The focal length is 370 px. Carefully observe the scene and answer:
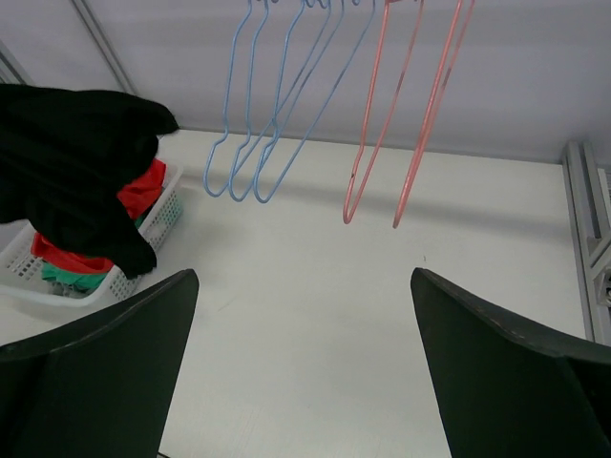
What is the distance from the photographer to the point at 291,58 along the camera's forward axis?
800 mm

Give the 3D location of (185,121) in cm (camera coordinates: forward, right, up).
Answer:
(106.4, -34.7, 32.2)

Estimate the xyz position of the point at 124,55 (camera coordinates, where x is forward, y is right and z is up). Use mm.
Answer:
(958, -473, 463)

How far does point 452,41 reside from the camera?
2.173ft

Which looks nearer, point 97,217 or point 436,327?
point 436,327

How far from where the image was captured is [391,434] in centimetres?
48.4

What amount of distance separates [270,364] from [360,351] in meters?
0.139

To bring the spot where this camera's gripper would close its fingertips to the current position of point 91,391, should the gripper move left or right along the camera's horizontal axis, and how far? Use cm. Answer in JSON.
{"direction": "left", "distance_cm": 4.4}

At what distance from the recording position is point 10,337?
2.258ft

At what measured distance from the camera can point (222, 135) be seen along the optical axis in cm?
99.9

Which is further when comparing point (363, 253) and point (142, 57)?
point (142, 57)

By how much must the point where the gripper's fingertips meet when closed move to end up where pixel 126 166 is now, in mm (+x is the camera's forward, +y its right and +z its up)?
(303, -219, 100)

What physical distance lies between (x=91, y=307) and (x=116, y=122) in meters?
0.350

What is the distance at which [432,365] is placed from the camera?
0.129m

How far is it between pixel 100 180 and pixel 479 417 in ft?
1.516

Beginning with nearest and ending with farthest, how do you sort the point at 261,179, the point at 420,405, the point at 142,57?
the point at 420,405 < the point at 261,179 < the point at 142,57

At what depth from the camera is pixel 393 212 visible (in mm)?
727

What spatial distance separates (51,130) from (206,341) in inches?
14.85

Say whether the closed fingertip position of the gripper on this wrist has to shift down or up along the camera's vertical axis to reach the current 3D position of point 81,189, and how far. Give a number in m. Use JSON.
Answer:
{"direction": "up", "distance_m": 0.070}

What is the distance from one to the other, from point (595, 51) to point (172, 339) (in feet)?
2.555

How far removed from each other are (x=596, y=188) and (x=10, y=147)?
859 mm

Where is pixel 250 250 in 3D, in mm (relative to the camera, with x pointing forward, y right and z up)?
(726, -109, -32)

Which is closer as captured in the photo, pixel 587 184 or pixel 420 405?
pixel 420 405

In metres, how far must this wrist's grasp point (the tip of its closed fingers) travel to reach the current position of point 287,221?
0.609

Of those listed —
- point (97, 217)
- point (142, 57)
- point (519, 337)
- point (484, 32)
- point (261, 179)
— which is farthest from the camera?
point (142, 57)

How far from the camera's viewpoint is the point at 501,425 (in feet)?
0.270

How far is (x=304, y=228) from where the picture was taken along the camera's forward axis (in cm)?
73.8
